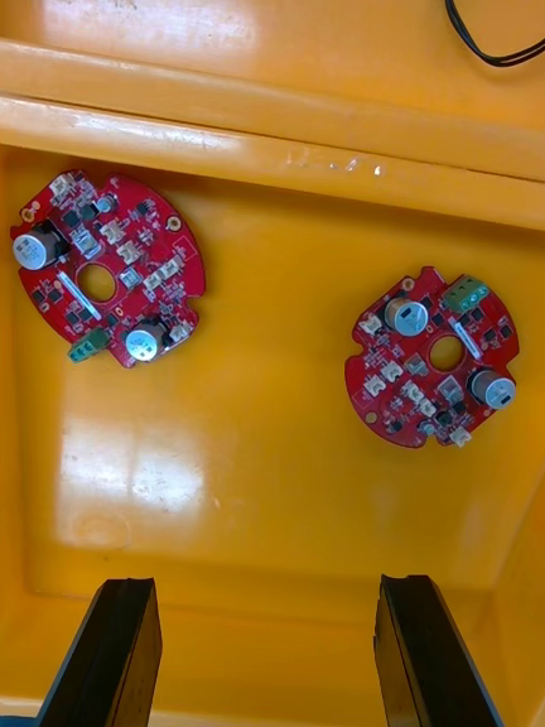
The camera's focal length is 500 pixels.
<question>Range to the spot at (x=309, y=395)? Tell me briefly.</question>
<answer>Depth: 0.267 m.</answer>
<question>What's the depth to the spot at (x=11, y=420)? Tell me briefly.</question>
<answer>Estimated at 0.268 m.</answer>
<question>From the viewpoint of this shot, is the spot at (x=300, y=121) under 0.4 m away?</question>
<answer>yep</answer>
